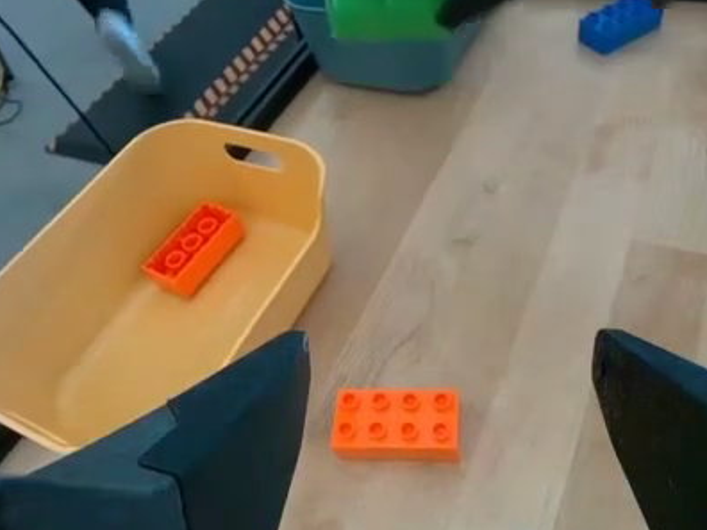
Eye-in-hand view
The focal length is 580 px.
Q: From this vantage point, how far off is pixel x=620, y=430? Measure in centimeters. A rough figure will do. Don't use digits.
A: nine centimetres
Q: distance camera pixel x=363, y=357
Measure in centimeters. A rough figure will do. Don't use digits.
A: thirty-four centimetres
Q: I wonder if pixel x=108, y=306 is further away from the camera than pixel x=454, y=372.
A: yes
